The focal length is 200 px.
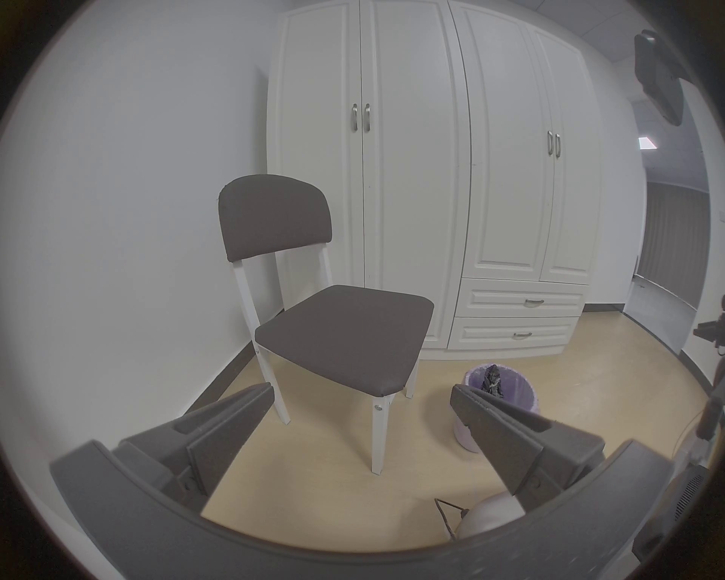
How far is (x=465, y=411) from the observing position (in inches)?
2.96

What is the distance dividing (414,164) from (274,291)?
39.81 inches

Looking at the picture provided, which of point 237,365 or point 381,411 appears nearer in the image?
point 381,411

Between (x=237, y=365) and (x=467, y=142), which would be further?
(x=237, y=365)

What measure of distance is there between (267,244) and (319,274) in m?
0.374

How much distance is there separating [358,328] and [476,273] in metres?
0.583

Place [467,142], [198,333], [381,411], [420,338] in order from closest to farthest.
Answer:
[381,411] < [420,338] < [467,142] < [198,333]

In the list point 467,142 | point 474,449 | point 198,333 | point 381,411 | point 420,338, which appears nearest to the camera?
point 381,411

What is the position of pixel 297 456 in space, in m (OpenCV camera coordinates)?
(-0.212, 0.544, 0.505)

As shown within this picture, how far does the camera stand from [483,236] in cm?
67.7

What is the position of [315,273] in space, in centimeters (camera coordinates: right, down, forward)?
(-19.9, -7.6, 81.8)

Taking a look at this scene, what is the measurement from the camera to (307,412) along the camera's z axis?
671 millimetres

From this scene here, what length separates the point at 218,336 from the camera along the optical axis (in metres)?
0.736

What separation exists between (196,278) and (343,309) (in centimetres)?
61.2

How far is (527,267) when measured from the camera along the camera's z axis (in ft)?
2.261

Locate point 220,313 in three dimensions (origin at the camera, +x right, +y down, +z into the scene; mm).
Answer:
(-629, 101, 752)

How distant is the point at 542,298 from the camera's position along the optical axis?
725 mm

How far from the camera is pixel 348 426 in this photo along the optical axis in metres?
0.621

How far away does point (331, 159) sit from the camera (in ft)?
2.105

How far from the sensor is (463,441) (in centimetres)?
50.0

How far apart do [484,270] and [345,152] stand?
0.715 meters

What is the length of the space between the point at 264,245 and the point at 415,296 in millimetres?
454

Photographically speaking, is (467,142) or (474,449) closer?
(474,449)
